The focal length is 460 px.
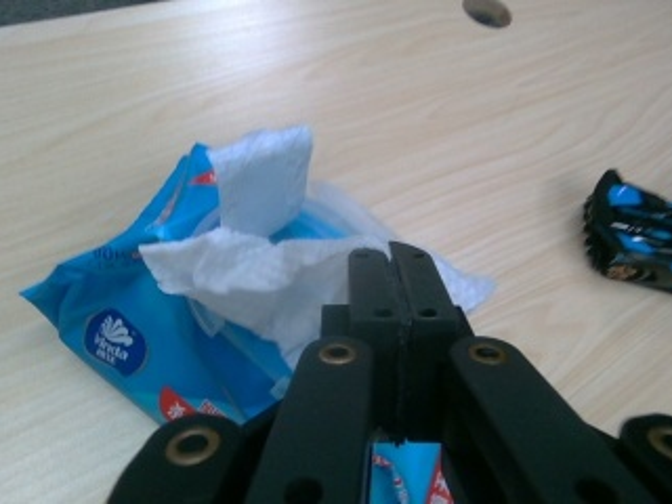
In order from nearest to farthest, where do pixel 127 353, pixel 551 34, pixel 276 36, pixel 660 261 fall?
pixel 127 353, pixel 660 261, pixel 276 36, pixel 551 34

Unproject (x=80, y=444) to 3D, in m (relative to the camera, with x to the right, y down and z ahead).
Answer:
(-0.117, 0.088, 0.209)

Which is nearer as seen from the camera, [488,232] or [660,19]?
[488,232]

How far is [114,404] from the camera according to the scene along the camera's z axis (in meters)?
0.22

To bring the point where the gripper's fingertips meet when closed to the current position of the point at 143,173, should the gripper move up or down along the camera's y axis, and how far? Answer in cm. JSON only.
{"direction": "up", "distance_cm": 5.6}

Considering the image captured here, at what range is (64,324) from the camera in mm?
204

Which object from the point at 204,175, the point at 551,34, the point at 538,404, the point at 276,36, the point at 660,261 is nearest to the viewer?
the point at 538,404

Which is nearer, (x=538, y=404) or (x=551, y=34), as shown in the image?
(x=538, y=404)

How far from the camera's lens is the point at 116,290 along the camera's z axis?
0.646ft

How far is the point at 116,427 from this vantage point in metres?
0.21

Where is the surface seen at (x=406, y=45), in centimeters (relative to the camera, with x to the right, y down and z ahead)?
(5.9, -17.3, 38.0)

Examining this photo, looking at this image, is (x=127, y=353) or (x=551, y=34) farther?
(x=551, y=34)

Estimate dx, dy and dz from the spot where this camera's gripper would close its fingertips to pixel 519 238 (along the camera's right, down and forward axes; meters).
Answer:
(0.114, -0.017, 0.194)

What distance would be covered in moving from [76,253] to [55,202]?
36 mm

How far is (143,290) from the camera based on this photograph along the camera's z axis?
0.19 metres

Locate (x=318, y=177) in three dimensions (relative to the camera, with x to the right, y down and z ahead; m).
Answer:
(-0.012, -0.049, 0.302)

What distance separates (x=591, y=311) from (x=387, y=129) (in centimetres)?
18.5

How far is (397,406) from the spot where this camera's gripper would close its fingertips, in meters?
0.04

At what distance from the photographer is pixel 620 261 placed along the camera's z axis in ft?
0.94

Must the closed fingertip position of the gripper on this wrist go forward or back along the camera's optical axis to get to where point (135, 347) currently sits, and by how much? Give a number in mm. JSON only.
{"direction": "forward", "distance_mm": 83}

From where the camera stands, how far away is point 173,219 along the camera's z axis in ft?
0.59

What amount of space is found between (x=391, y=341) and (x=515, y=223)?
262 mm

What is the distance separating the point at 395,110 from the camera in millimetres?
343

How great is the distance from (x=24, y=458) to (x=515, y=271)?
0.28m

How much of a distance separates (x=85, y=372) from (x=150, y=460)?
199mm

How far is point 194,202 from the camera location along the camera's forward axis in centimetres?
19.4
